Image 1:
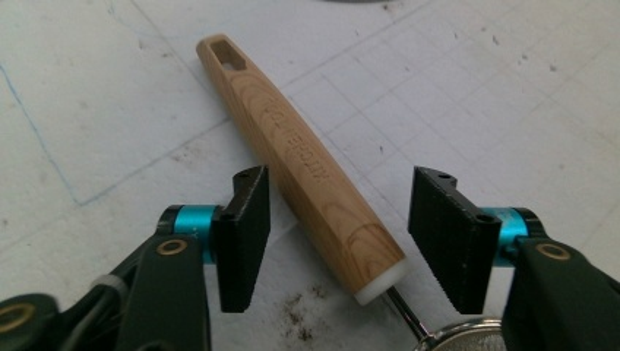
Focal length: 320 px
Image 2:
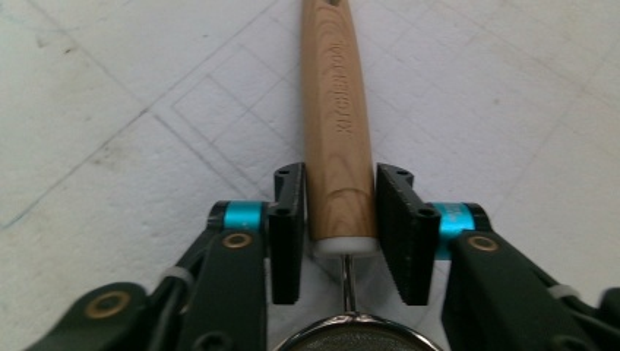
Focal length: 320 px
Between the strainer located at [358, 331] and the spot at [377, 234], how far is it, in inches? 1.0 inches.
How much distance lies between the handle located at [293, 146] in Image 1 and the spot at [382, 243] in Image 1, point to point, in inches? 1.7 inches.
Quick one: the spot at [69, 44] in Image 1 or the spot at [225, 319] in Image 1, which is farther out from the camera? The spot at [69, 44] in Image 1.
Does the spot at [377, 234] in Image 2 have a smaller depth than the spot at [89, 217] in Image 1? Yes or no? Yes.
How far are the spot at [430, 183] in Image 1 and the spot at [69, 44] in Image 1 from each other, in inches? 6.7 inches.
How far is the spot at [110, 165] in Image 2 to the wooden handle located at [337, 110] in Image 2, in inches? 3.5 inches.
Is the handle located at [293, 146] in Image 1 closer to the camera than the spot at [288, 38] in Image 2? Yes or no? Yes.
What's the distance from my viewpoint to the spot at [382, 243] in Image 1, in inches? 3.9 inches.
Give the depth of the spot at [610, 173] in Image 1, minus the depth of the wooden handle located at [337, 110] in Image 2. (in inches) 1.5 inches.
